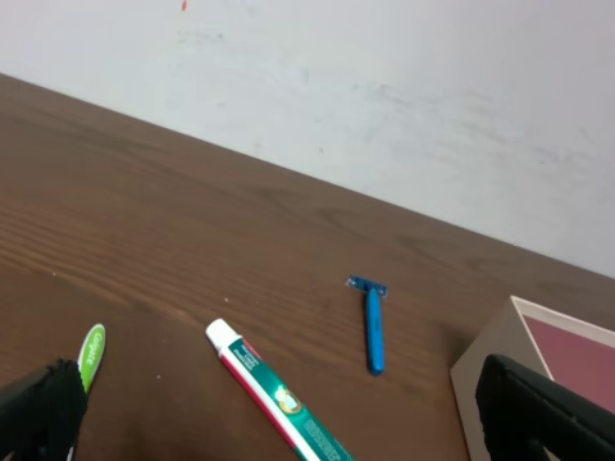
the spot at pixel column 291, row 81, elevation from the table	5 in.
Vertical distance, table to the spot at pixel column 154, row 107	1 in.
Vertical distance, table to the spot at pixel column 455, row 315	0 in.
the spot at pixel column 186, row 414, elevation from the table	0 in.
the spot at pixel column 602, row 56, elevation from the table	10 in.
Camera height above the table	9 in.
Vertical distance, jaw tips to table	6 in.
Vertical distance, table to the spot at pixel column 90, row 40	3 in.
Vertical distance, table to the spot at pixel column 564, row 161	5 in.
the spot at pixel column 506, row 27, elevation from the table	10 in.
